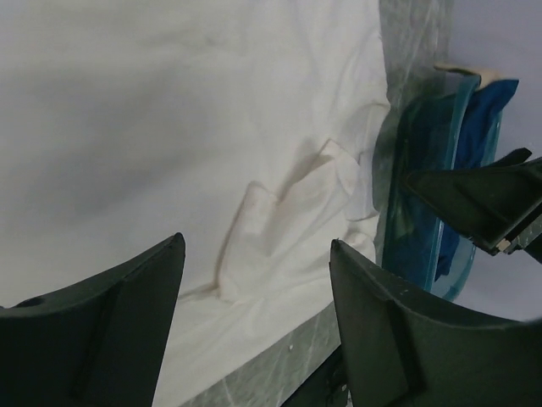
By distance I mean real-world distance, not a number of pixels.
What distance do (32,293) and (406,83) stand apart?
1.550 ft

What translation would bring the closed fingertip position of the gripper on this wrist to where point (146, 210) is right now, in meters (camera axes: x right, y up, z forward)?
(-0.075, 0.014, 0.069)

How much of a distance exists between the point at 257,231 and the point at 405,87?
0.310m

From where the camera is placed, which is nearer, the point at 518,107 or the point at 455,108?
the point at 455,108

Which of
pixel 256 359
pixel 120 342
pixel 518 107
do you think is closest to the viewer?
pixel 120 342

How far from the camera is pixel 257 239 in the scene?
0.301m

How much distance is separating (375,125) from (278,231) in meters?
0.200

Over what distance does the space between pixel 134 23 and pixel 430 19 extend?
44.5cm

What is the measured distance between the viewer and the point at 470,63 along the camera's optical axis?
55.3 centimetres

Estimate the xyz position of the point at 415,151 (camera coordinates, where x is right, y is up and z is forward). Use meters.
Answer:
(0.201, 0.075, 0.455)

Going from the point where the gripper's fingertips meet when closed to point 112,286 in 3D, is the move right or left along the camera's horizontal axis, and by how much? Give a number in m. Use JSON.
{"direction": "left", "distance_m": 0.036}

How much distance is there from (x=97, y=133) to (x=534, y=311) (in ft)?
2.476

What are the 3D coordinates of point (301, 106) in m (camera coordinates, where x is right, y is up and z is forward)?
(0.030, 0.092, 0.306)

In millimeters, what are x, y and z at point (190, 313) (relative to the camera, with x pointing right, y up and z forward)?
(-63, -85, 263)

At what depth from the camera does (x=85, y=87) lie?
17.7 centimetres

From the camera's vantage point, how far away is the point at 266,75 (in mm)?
267

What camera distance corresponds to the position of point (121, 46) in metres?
0.185

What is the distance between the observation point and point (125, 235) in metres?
0.211

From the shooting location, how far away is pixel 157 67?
0.202 meters

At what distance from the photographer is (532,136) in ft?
1.722

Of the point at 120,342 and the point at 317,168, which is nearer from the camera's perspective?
the point at 120,342

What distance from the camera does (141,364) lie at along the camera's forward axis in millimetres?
99

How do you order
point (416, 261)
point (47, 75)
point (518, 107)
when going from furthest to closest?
point (518, 107)
point (416, 261)
point (47, 75)

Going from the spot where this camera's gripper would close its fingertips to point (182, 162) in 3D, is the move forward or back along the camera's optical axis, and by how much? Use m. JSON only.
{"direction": "forward", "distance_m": 0.080}

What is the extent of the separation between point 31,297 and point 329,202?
0.226 m

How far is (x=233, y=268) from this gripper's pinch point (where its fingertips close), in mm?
144
